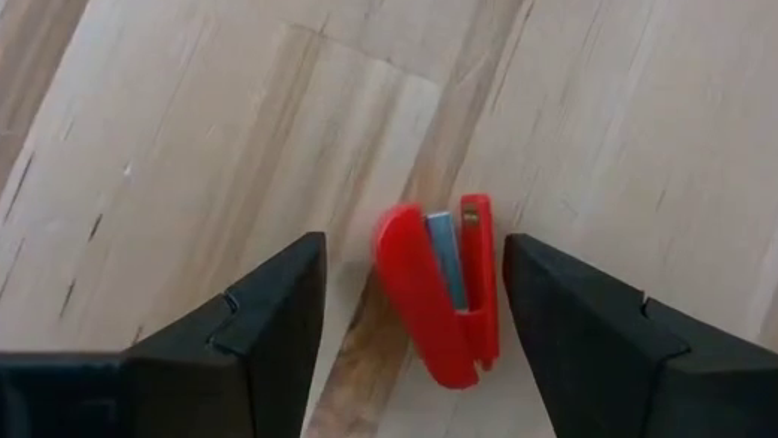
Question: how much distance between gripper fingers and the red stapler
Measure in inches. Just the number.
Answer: 0.3

